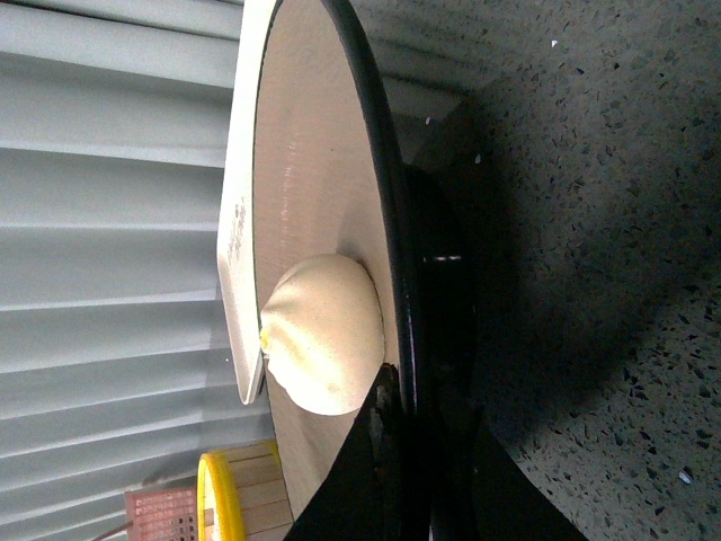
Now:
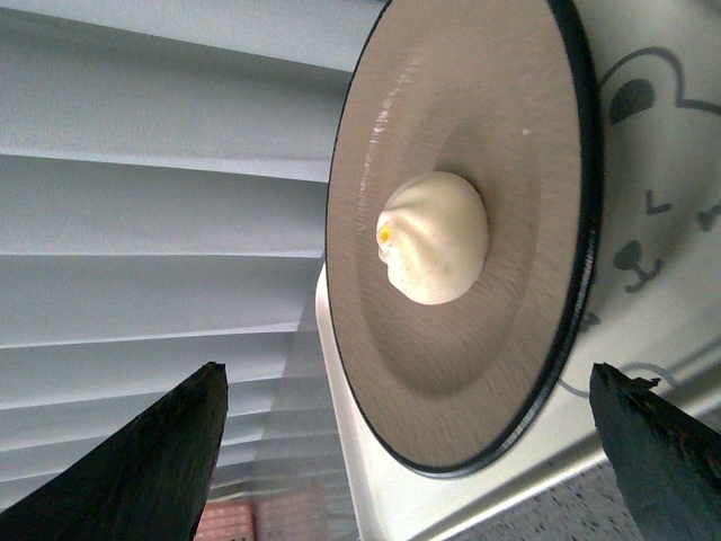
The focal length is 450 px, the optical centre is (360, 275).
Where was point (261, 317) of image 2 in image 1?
[182, 284]
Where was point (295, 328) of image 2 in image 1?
[213, 296]
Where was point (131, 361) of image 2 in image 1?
[75, 330]
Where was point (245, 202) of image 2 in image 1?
[157, 184]
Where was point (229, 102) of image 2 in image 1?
[136, 107]
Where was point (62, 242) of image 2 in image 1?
[18, 214]
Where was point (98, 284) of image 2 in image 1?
[46, 257]
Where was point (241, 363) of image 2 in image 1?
[171, 333]
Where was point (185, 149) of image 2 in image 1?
[107, 138]
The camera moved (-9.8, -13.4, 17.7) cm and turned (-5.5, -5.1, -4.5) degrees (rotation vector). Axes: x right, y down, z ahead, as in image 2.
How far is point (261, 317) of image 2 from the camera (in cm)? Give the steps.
Same point in image 1: (182, 284)
Lens distortion: small
Corrected for the turn = (182, 284) rotated by (5.5, 5.1, 4.5) degrees = (228, 229)
Shift in y = 229 - 317 = -88 px
Pixels from centre = 229 - 275 = -46 px
Depth = (focal length * move down - pixels from centre * move ahead) / shift = (450 * (-13.4) - (-46) * 17.7) / (-88) = (-6030 - (-814.2)) / (-88) = -5215.8 / (-88) = 59.3 cm
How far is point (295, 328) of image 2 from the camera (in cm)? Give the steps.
Same point in image 1: (213, 296)
Lens distortion: small
Corrected for the turn = (213, 296) rotated by (5.5, 5.1, 4.5) degrees = (257, 243)
Shift in y = 243 - 328 = -85 px
Pixels from centre = 243 - 275 = -32 px
Depth = (focal length * move down - pixels from centre * move ahead) / shift = (450 * (-13.4) - (-32) * 17.7) / (-85) = (-6030 - (-566.4)) / (-85) = -5463.6 / (-85) = 64.3 cm
